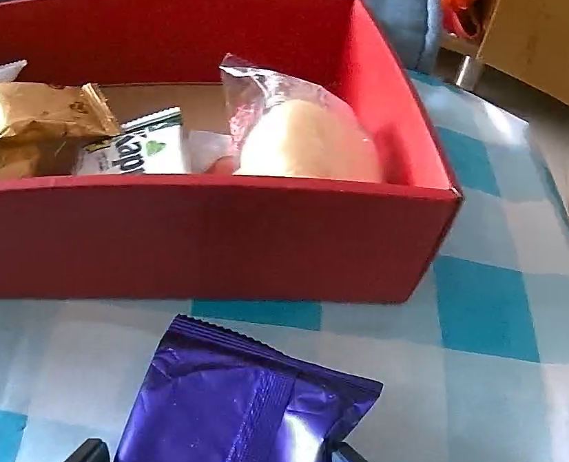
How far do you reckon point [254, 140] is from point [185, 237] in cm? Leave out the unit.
5.4
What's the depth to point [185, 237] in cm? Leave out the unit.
18.6
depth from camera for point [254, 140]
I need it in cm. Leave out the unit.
21.3
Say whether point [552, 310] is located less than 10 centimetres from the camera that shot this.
nope
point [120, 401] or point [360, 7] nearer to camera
point [120, 401]
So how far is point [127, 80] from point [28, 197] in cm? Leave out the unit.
17.9
